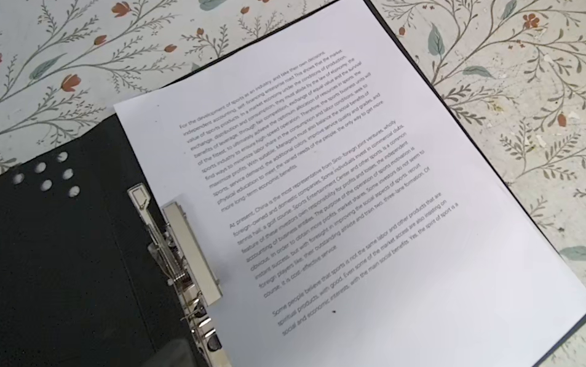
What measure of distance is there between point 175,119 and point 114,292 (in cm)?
11.7

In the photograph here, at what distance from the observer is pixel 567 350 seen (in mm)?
248

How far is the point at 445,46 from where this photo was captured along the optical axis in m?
0.33

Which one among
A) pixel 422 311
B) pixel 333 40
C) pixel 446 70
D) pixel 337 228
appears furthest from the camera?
pixel 333 40

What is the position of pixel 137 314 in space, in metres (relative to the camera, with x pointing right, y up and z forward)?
(-0.094, -0.076, 0.312)

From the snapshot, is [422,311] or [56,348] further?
[56,348]

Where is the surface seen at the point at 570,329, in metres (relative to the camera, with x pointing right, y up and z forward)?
(0.181, -0.091, 0.249)

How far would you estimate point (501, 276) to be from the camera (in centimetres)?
26.6

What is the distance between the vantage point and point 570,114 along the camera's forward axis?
28.8 centimetres

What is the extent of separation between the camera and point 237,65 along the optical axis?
13.88 inches

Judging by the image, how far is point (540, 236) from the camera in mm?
268

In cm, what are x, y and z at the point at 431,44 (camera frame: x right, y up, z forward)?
(11.9, 11.2, 33.2)

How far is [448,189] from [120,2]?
0.33 meters

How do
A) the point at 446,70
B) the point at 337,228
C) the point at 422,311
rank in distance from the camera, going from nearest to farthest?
the point at 422,311 < the point at 337,228 < the point at 446,70

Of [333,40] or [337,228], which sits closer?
[337,228]

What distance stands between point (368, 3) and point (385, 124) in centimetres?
11.4

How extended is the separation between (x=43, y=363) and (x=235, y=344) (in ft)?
0.39

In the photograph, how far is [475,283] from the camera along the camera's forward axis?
0.27 meters

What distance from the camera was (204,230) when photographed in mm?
317

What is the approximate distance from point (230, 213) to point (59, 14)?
0.25m

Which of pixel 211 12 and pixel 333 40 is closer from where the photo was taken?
pixel 333 40

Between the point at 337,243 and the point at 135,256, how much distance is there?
0.450 feet

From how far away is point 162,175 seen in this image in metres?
0.33
